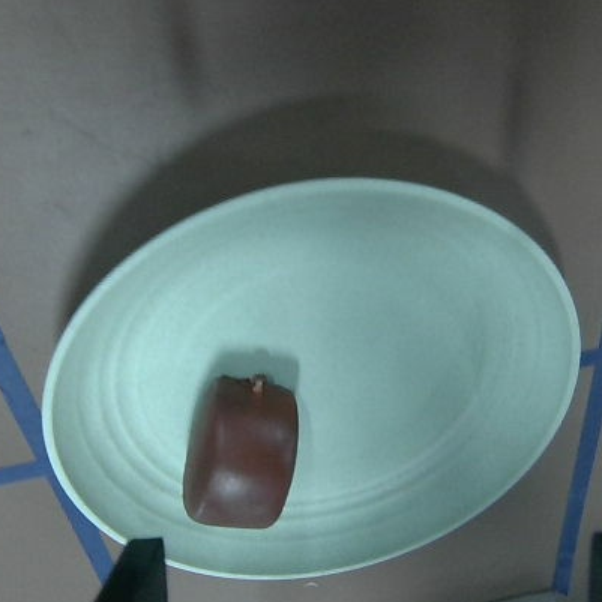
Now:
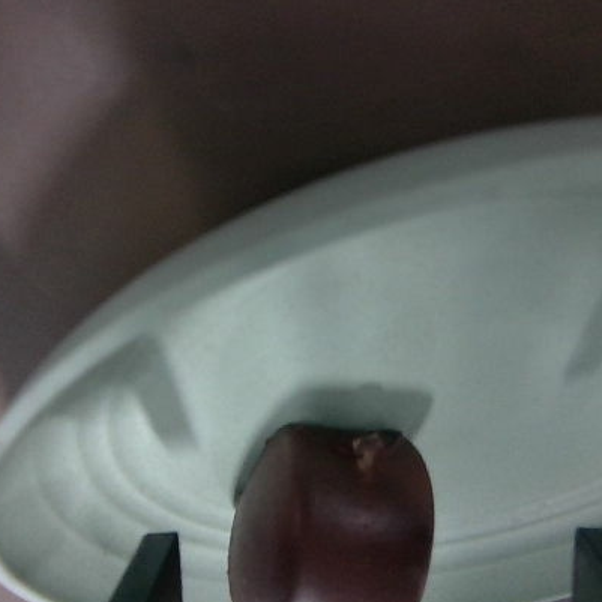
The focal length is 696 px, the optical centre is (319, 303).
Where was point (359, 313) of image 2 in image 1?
[247, 299]
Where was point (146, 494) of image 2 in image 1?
[132, 439]
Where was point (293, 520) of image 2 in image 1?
[215, 420]
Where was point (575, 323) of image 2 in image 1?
[367, 312]
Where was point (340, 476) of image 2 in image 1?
[242, 398]
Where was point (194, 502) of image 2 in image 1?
[162, 453]
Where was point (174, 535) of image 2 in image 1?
on the gripper
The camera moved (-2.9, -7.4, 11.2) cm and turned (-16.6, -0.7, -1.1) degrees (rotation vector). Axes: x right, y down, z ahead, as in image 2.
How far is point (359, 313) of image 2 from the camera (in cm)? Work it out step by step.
Match in image 1: (247, 299)
Lens distortion: small
With the camera's turn undone = (247, 299) rotated by (16.6, 0.7, 1.1) degrees = (255, 90)
Shift in y = 90 - 313 = -223 px
Pixels from centre = 90 - 303 = -213 px
Depth = (focal length * move down - pixels from centre * move ahead) / shift = (696 * (-7.4) - (-213) * 11.2) / (-223) = (-5150.4 - (-2385.6)) / (-223) = -2764.8 / (-223) = 12.4 cm
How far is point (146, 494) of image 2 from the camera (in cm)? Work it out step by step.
Match in image 1: (132, 439)
Lens distortion: small
With the camera's turn undone = (132, 439) rotated by (16.6, 0.7, 1.1) degrees = (143, 232)
Shift in y = 232 - 494 = -262 px
Pixels from centre = 232 - 303 = -71 px
Depth = (focal length * move down - pixels from centre * move ahead) / shift = (696 * (-7.4) - (-71) * 11.2) / (-262) = (-5150.4 - (-795.2)) / (-262) = -4355.2 / (-262) = 16.6 cm
